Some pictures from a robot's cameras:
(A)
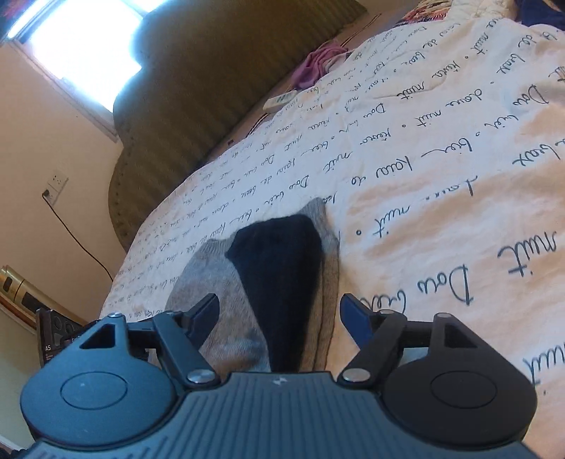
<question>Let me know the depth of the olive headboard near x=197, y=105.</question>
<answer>It's roughly 107.3 cm from the lens.</answer>
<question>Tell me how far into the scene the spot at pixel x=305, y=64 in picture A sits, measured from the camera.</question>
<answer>Somewhere near 77.1 cm.</answer>
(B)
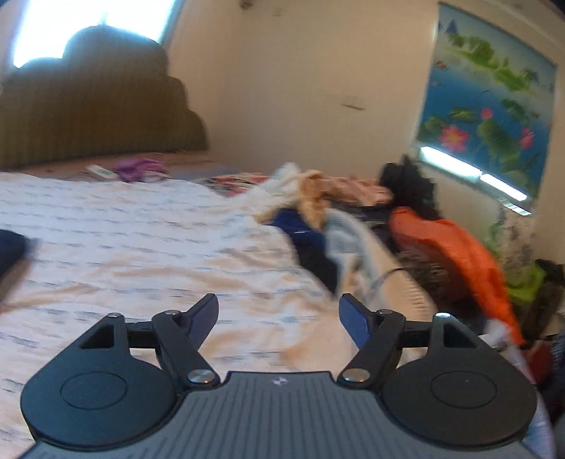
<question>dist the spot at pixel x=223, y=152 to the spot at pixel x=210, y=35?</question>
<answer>I'd say 108.4 cm.</answer>
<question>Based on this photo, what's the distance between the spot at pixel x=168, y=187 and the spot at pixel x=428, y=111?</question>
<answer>Looks like 184.3 cm.</answer>
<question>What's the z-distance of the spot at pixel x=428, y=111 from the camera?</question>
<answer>It's 158.9 cm away.</answer>
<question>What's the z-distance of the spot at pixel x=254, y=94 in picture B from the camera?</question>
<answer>That's 200.8 cm.</answer>
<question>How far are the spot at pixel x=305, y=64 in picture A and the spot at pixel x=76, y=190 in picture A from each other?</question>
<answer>Best guess: 111.0 cm.</answer>
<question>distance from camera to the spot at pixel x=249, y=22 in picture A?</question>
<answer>It's 104.3 cm away.</answer>
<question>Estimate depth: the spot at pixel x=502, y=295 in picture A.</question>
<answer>Roughly 10.6 cm.</answer>
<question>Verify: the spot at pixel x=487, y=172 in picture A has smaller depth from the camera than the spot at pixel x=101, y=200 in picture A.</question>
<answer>yes</answer>
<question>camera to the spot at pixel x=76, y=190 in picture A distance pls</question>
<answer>Maybe 93.3 cm.</answer>
